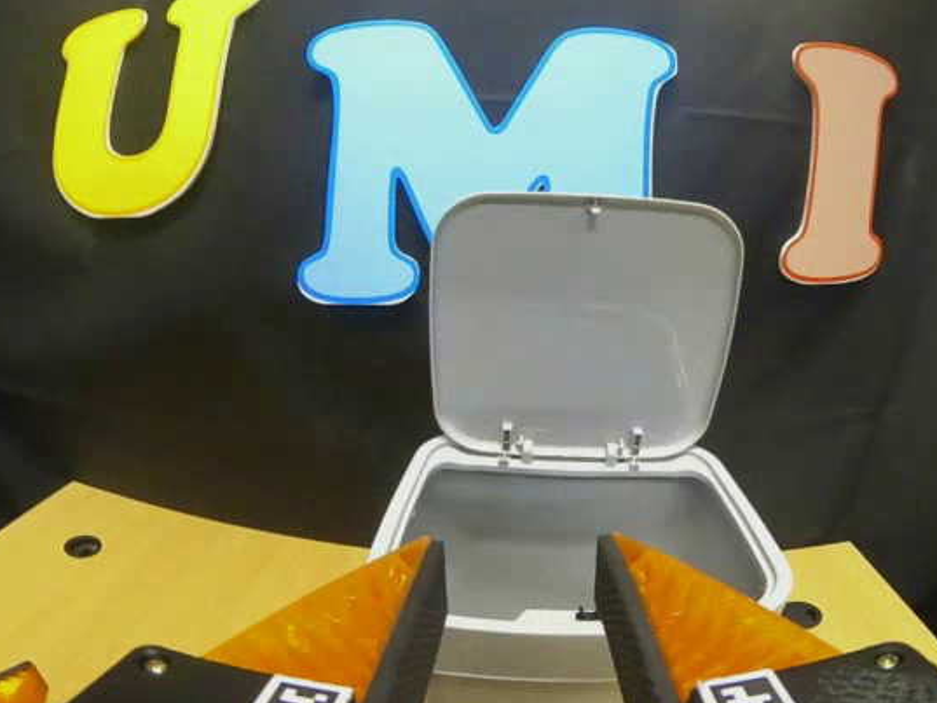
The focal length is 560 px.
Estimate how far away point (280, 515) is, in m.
0.589
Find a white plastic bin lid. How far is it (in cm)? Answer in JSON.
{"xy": [585, 283], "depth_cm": 32.9}
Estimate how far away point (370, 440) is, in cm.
55.4
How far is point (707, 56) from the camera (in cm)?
48.2
